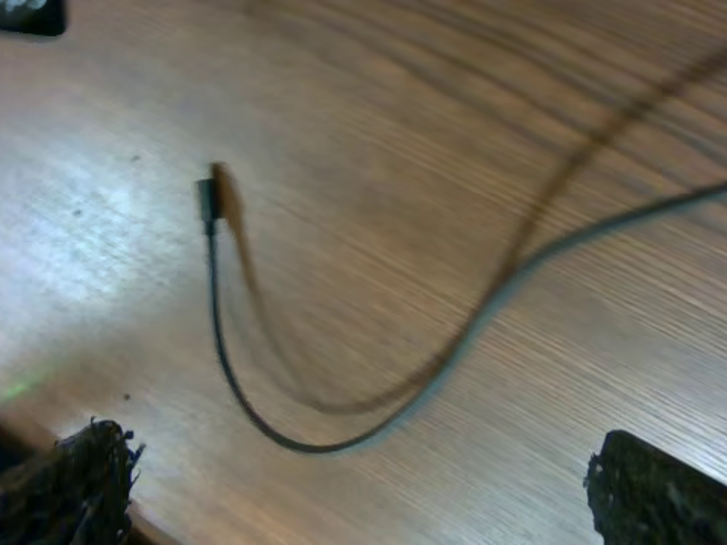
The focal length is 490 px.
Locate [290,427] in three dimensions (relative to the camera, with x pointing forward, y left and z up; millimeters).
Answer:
(251, 37, -79)

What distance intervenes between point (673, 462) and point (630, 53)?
13.8cm

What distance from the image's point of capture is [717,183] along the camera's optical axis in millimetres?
161

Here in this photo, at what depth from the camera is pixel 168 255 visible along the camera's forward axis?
247mm

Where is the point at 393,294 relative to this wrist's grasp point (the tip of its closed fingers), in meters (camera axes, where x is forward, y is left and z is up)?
(0.117, -0.012, 0.025)

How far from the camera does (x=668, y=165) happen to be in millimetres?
165

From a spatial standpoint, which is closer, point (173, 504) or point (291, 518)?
point (291, 518)

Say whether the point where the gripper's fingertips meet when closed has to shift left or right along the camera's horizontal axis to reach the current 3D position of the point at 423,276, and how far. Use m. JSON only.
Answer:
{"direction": "right", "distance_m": 0.024}

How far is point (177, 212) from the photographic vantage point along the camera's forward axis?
0.238m

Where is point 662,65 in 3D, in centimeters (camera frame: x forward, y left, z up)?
(15.8, -9.8, 6.7)

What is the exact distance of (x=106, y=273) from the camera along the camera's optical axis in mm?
265

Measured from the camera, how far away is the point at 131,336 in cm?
27.2

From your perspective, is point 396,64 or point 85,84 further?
point 85,84

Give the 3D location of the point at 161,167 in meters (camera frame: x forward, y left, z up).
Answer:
(0.235, 0.097, 0.050)

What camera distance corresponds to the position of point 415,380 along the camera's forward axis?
220 millimetres

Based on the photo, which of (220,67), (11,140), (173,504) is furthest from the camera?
(173,504)

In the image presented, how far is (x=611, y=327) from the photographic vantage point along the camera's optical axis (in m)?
0.185

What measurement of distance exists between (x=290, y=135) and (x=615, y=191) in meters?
0.129

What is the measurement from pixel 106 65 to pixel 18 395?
0.746 ft

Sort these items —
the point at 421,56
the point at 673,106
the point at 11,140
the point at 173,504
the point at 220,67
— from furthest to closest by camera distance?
the point at 173,504, the point at 11,140, the point at 220,67, the point at 421,56, the point at 673,106

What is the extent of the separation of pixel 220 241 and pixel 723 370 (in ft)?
0.700

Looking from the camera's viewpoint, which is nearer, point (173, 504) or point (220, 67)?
point (220, 67)

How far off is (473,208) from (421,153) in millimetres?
29

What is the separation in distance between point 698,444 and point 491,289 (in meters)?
0.098

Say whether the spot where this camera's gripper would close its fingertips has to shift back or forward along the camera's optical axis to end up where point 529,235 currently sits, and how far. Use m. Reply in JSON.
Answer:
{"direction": "forward", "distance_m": 0.091}

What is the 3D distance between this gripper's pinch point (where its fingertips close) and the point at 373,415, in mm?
141

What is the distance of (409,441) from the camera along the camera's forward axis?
0.752ft
